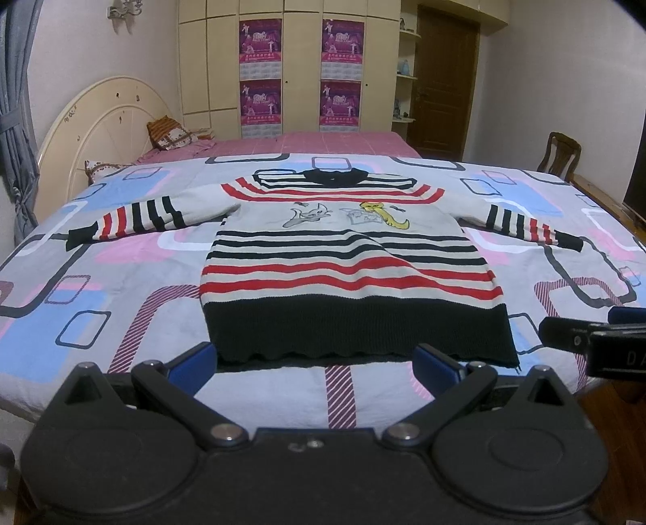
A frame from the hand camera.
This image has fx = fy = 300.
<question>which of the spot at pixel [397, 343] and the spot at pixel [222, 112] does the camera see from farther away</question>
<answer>The spot at pixel [222, 112]</answer>
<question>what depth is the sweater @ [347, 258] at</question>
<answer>About 0.44 m</answer>
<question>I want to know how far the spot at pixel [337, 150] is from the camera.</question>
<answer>About 1.77 m</answer>
